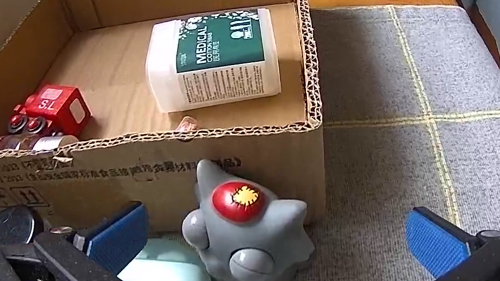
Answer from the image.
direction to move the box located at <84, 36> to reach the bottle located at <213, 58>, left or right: right
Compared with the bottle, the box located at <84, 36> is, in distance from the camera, farther.
